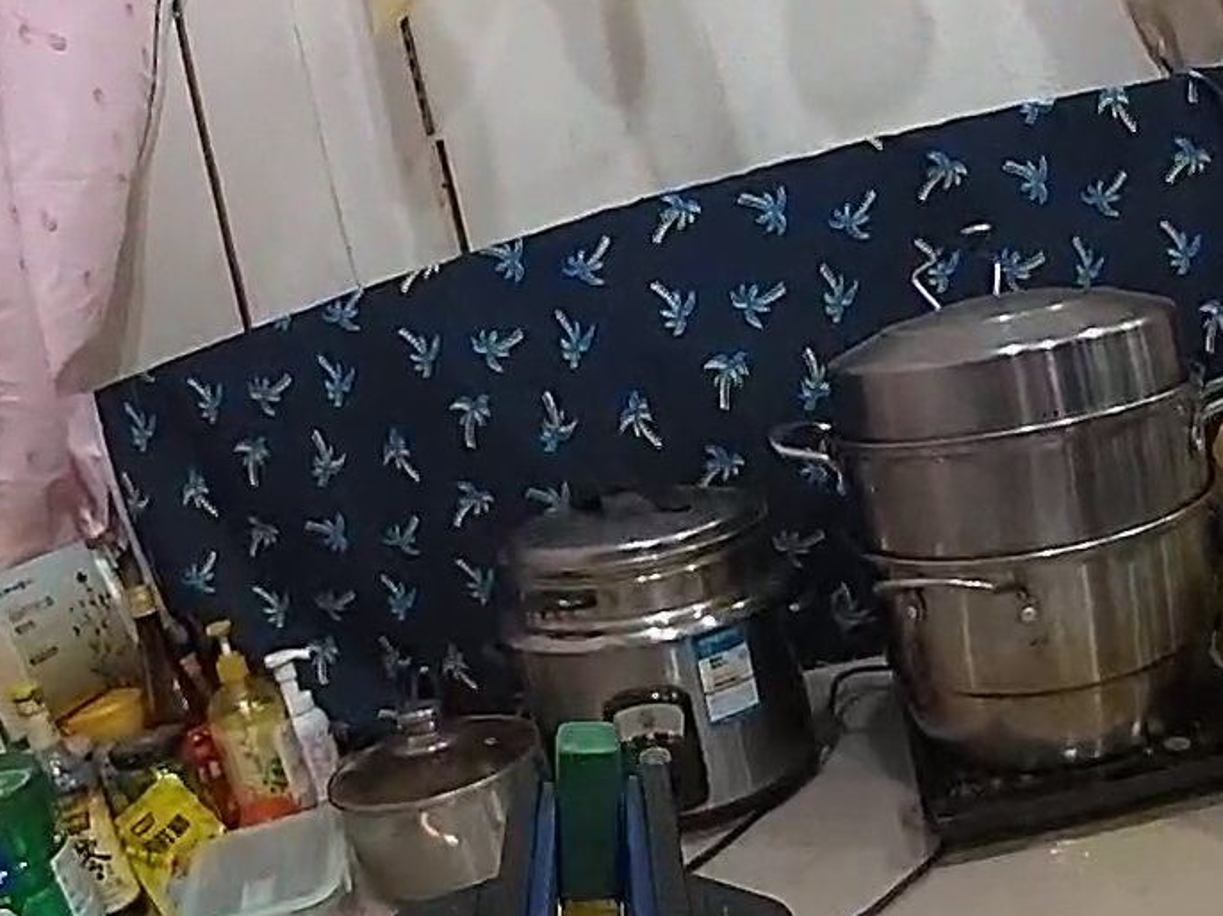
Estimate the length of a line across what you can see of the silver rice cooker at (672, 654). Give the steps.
Actual span ≈ 21.8 cm
Endpoints: (527, 684), (785, 631)
Span in the image = √((785 - 527)² + (684 - 631)²) = 263 px
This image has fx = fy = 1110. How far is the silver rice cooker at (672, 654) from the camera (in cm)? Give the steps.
Distance = focal length · actual span / span in the image = 1110 · 21.8 / 263 = 92.0 cm
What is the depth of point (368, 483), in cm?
119.4
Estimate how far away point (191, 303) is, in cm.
127.6
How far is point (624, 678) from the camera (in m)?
0.872
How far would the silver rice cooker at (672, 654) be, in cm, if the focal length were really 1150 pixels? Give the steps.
Distance = focal length · actual span / span in the image = 1150 · 21.8 / 263 = 95.3 cm
